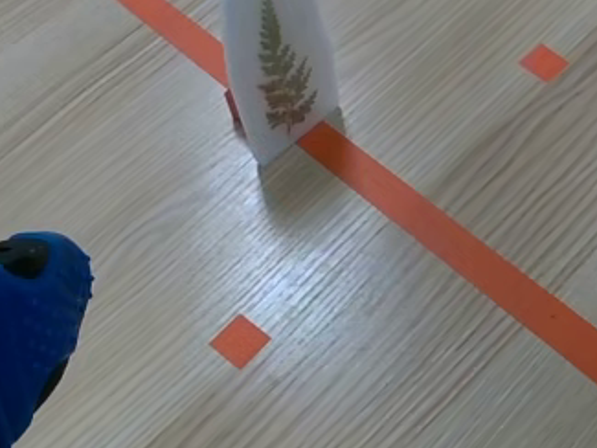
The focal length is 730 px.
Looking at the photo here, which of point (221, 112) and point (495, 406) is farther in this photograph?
point (221, 112)

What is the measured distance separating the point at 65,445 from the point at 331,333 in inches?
4.92

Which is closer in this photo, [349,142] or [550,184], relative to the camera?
[550,184]

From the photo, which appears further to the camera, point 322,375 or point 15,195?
point 15,195

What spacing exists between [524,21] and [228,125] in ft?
0.565

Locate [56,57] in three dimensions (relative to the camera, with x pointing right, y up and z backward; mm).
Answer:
(-142, 98, -426)

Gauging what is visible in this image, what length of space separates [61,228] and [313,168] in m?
0.131

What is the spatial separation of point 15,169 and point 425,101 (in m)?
0.221

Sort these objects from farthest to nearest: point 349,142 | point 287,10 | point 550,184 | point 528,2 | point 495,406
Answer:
point 528,2
point 349,142
point 550,184
point 287,10
point 495,406

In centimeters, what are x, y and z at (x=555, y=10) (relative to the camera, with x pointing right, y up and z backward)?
(14.2, 11.8, -39.8)

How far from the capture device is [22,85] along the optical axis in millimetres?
418

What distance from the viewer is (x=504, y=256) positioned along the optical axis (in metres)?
0.328

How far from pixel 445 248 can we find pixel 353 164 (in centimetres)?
6.5

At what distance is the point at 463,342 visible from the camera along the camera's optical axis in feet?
1.017

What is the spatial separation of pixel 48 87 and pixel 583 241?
0.299 meters

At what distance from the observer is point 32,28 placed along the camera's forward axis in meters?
0.441

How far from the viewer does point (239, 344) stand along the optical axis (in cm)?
32.3

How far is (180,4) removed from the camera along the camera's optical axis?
43.5 cm

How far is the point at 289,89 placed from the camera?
345 millimetres

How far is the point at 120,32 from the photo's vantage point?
1.411 feet

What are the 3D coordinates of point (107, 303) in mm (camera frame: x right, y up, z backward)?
(-90, -38, -341)

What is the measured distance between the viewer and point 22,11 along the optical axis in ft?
1.470

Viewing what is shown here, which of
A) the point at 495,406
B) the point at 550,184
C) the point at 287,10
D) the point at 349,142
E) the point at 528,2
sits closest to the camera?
the point at 495,406
